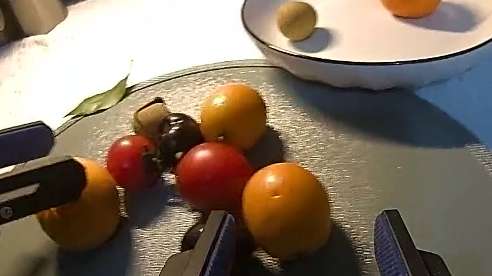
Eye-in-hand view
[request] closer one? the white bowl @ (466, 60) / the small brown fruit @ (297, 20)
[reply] The closer one is the white bowl.
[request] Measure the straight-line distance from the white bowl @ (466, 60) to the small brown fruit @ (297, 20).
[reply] Straight line: 11 cm.
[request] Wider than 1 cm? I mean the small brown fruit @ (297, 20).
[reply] yes
